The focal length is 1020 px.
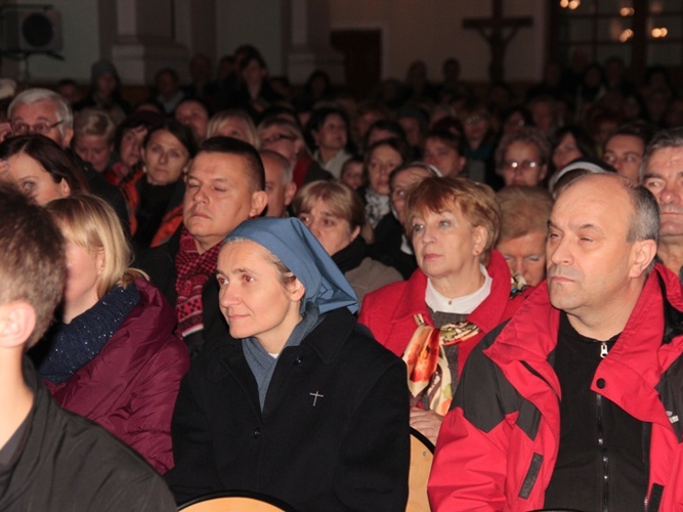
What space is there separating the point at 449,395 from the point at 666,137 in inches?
55.0

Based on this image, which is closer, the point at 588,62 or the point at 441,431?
the point at 441,431

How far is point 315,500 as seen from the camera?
9.35 ft

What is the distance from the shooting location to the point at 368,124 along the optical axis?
366 inches

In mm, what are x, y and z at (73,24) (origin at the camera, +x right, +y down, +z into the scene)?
(-2919, -2523, 11066)

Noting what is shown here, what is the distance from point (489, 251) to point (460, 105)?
669 centimetres

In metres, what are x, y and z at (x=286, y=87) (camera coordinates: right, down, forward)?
(-0.69, -2.11, 12.72)

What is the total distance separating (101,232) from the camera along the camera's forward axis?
330 centimetres

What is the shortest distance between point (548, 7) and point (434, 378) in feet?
55.5

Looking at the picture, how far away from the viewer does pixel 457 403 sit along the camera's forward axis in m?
2.94

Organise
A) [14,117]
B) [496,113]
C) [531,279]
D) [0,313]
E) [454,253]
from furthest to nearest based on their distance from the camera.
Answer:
[496,113] → [14,117] → [531,279] → [454,253] → [0,313]

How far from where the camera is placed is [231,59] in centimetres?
1276

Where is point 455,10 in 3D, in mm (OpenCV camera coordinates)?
(2200, -4747, 19642)

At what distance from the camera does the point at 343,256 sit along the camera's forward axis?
4746 millimetres

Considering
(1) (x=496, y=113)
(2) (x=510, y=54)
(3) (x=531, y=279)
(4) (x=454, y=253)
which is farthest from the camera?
(2) (x=510, y=54)

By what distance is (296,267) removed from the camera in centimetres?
302

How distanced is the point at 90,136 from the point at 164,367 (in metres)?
3.96

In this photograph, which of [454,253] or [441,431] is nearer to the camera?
[441,431]

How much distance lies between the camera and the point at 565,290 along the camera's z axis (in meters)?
2.85

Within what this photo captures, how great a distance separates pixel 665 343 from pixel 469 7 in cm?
1758

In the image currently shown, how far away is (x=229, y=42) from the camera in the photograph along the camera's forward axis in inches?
630

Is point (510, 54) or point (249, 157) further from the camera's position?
point (510, 54)

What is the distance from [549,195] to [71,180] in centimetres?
218
